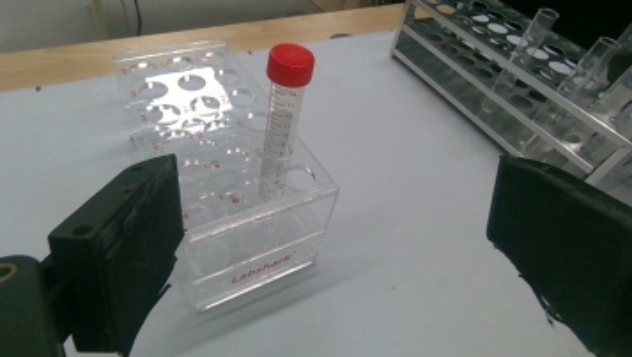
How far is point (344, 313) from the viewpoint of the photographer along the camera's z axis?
0.743 ft

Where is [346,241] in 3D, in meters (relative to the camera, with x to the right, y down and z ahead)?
(0.020, 0.042, 0.262)

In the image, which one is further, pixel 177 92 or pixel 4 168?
pixel 4 168

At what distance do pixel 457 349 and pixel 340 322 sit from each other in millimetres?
68

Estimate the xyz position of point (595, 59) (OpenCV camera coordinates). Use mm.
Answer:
(201, -86, 284)

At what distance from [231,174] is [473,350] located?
170mm

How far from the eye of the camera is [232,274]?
0.203 m

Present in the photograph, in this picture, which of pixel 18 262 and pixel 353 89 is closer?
pixel 18 262

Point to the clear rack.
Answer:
(222, 177)

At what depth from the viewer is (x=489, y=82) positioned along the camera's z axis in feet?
1.166

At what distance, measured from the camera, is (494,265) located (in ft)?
0.886

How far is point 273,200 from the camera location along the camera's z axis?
0.184 metres

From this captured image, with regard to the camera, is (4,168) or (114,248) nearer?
(114,248)

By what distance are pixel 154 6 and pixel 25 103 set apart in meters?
1.838

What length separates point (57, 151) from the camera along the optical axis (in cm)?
27.2

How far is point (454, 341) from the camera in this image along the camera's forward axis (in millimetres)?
227

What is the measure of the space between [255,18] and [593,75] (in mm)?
1863

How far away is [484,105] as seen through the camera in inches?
14.36
